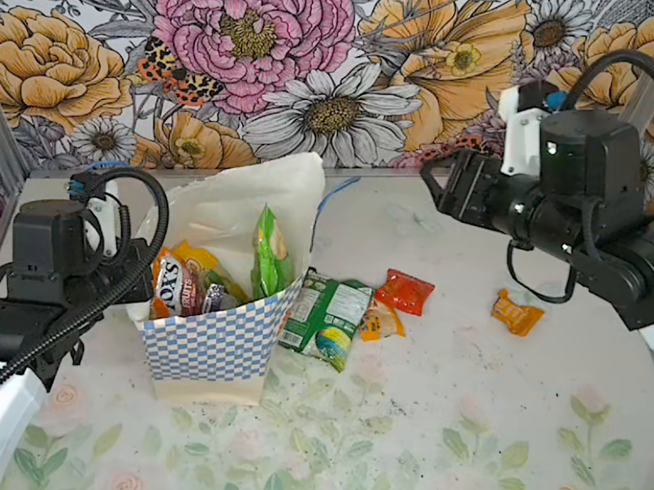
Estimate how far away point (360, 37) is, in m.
1.041
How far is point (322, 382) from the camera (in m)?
0.951
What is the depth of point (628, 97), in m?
1.148
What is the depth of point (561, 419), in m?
0.942
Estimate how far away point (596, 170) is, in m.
0.460
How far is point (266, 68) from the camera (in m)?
1.083
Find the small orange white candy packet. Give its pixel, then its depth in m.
(381, 320), 1.000 m
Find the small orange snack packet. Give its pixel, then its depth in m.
(521, 321), 1.012 m
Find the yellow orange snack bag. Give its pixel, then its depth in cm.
(193, 262), 96.4 cm
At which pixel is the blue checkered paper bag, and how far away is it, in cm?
(225, 356), 78.1 cm
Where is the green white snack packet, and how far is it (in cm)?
(323, 317), 98.6 cm
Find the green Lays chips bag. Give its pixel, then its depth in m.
(270, 272), 0.844 m
